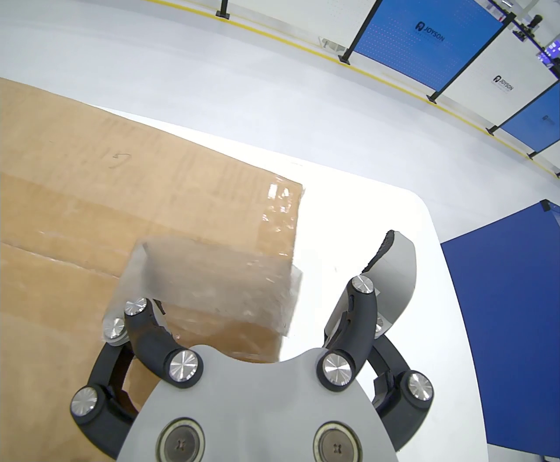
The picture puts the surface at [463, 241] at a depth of 0.69 meters.
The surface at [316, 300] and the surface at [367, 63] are 3.21 meters apart.
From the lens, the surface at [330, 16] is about 2.02 meters away.
